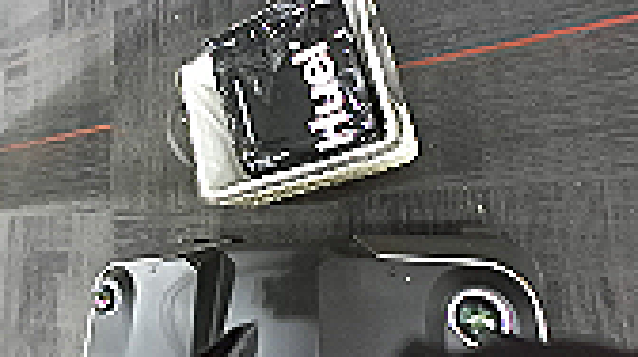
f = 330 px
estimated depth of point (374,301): 0.367 m
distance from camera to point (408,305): 0.350 m
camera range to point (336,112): 0.541 m
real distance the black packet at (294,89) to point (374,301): 0.362 m
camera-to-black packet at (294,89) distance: 0.561 m
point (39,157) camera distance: 1.119 m
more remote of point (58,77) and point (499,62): point (58,77)
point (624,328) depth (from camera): 0.482 m
